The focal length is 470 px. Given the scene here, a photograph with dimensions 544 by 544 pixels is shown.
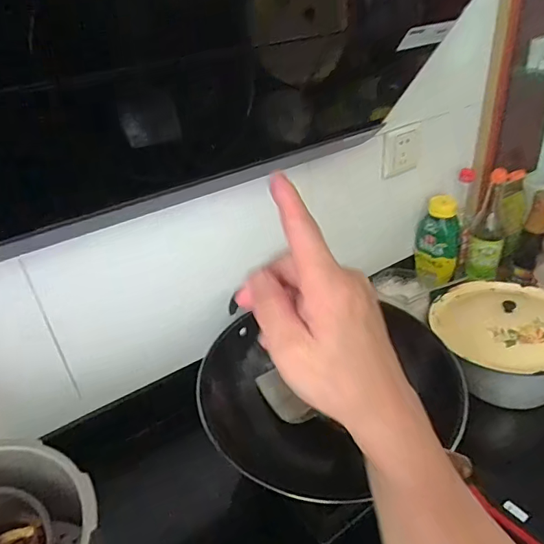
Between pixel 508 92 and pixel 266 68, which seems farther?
pixel 266 68

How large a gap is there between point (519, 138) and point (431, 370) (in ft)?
1.891

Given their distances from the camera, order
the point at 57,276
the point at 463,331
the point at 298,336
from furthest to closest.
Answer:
the point at 463,331 > the point at 57,276 > the point at 298,336

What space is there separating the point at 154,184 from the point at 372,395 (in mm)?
727

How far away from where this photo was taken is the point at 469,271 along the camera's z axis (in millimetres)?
1033

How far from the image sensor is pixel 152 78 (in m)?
0.817

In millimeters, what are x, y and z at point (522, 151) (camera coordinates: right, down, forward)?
(508, -243, 944)

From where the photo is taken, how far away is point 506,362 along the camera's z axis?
74.1 centimetres

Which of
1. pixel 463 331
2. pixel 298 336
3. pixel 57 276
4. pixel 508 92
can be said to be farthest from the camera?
pixel 508 92

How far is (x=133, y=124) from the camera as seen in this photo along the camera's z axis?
838mm

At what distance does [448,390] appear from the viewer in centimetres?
61.6

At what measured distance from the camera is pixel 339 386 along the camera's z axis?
0.250 m

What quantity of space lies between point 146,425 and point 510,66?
0.922m

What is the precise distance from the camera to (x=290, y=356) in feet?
0.834

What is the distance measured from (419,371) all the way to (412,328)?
0.195 feet

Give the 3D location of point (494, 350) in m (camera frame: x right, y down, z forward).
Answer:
(0.360, 0.126, 0.754)

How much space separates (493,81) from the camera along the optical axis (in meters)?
0.887

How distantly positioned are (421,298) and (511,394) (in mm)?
235

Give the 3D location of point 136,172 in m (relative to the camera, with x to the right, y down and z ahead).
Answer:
(-0.251, -0.185, 0.868)

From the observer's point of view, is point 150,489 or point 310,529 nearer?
point 310,529

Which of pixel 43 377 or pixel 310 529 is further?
pixel 43 377

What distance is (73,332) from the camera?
73.8 cm

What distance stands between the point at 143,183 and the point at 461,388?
0.643 m
